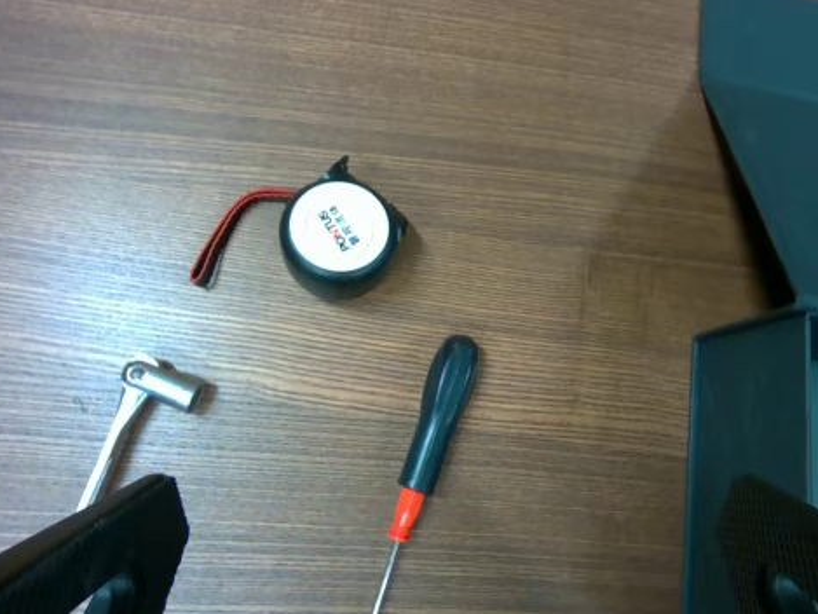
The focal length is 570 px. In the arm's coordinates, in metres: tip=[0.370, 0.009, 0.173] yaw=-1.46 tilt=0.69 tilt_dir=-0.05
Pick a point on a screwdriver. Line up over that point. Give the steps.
Screwdriver: at (449, 384)
Going straight down, the gripper lands at: (405, 457)
Offset right in the picture ≈ 0.019 m
Offset up in the picture ≈ 0.033 m
Picture right, in the arm's axes = (cos(yaw), sin(yaw)) = (cos(-1.46), sin(-1.46)) = (0.111, -0.994)
Picture up, in the arm's axes = (-sin(yaw), cos(yaw)) = (0.994, 0.111)
Move = offset right × picture right + offset up × picture up = 0.019 × (0.111, -0.994) + 0.033 × (0.994, 0.111) = (0.035, -0.015) m
Target = tip + move = (0.370, 0.009) + (0.035, -0.015) = (0.405, -0.006) m
Length of the move = √(0.035² + (-0.015)²) = 0.038 m
Already lined up (within 0.02 m)? 0.038 ≥ 0.02, so no
